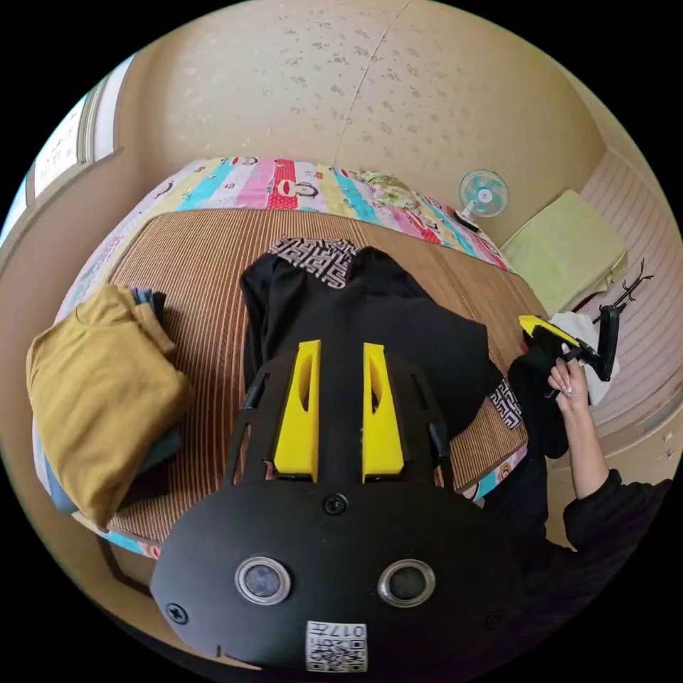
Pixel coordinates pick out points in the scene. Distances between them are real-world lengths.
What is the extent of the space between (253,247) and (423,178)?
1.632m

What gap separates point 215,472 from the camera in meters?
0.251

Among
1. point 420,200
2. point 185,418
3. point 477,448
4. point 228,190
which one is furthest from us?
point 420,200

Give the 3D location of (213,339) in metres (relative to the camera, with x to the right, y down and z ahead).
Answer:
(-0.270, -0.018, 0.357)

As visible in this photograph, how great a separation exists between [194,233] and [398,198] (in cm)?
116.0

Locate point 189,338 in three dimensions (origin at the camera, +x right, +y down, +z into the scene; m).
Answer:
(-0.323, -0.020, 0.341)

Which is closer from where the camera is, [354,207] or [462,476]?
[462,476]

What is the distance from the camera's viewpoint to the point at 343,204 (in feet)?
2.654

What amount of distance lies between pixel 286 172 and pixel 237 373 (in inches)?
48.83

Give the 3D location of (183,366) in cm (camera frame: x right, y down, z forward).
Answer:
(-31.3, 3.5, 31.4)

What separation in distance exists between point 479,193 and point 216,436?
205.0 centimetres

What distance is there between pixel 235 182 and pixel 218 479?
121.3cm

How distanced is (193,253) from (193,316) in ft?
0.800

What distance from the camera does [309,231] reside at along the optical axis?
615 mm

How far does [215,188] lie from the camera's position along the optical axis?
658mm

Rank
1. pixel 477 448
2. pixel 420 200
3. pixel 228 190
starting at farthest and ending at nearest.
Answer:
pixel 420 200 > pixel 228 190 > pixel 477 448

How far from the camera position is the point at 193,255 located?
1.441 feet

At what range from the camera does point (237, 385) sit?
33.2cm

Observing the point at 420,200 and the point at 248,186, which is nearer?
the point at 248,186

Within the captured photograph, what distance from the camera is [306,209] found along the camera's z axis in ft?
2.282

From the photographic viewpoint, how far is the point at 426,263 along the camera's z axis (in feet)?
2.417

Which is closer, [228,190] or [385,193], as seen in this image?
[228,190]

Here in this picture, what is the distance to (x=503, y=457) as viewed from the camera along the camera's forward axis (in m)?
0.391
